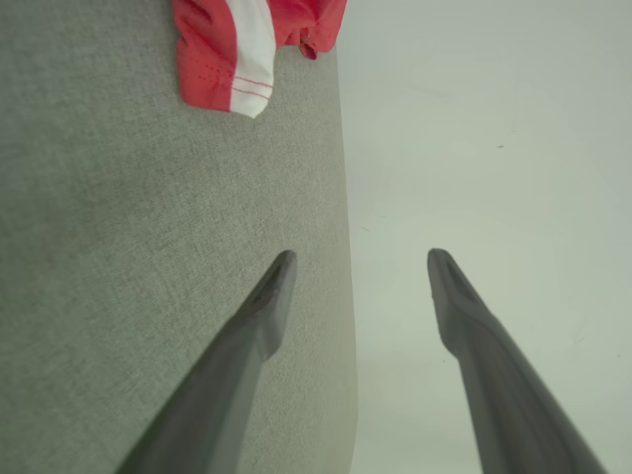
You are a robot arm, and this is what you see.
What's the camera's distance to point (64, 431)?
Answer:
11.5 cm
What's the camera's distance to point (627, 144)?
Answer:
48.8 cm
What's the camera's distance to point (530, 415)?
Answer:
5.4 cm
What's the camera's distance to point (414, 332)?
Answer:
78.7 cm
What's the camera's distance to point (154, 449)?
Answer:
5.5 cm
